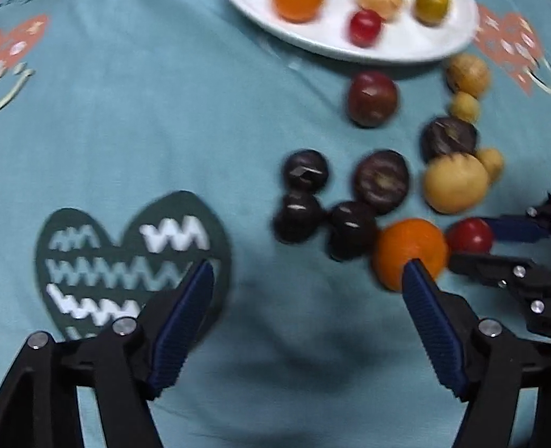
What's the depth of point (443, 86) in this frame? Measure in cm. It's roughly 23.0 cm from the lens.
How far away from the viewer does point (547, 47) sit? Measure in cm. The depth is 25.7 cm.
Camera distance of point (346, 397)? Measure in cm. I'd estimate 17.3 cm.
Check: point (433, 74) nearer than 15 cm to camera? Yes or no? No.
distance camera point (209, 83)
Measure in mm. About 221 mm.
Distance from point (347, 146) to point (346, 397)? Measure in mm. 164 mm or so.
